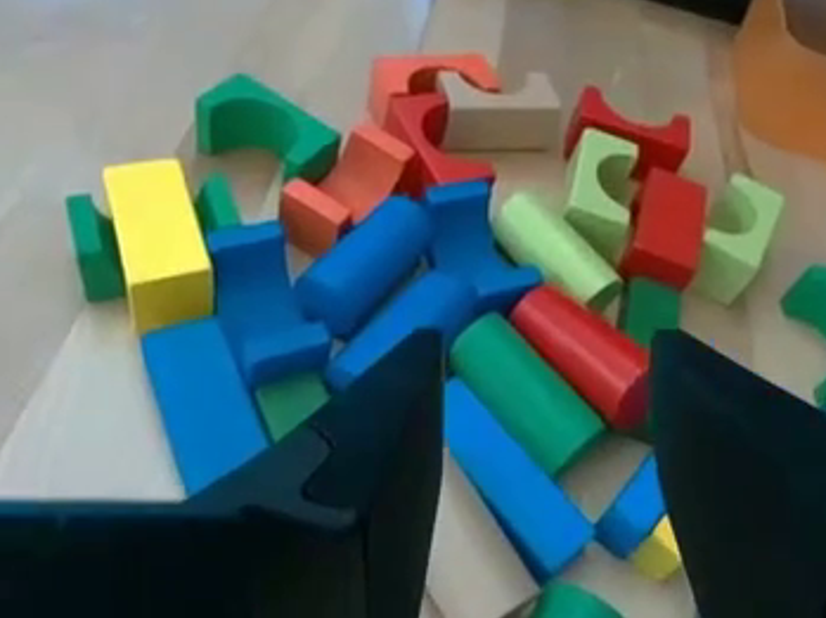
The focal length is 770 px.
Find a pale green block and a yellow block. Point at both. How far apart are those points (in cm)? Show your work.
Pale green block: pixel (746, 209), depth ≈ 38.2 cm
Yellow block: pixel (162, 252), depth ≈ 27.9 cm
Gap across the image ≈ 25.3 cm
Depth gap = 38.2 - 27.9 = 10.3 cm
Distance = √(gap across the image² + depth gap²) = √(25.3² + 10.3²) = 27.3 cm
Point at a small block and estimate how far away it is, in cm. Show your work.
Location: (252, 119)
Edge pixels: (198, 106), (336, 147)
Size in pixels = √((336 - 198)² + (147 - 106)²) = 144 px
Physical size ≈ 6.5 cm
Distance = focal length · physical size / size in pixels = 770 · 6.5 / 144 = 34.8 cm
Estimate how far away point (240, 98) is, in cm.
34.4
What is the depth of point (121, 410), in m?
0.268
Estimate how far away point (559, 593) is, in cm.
23.7
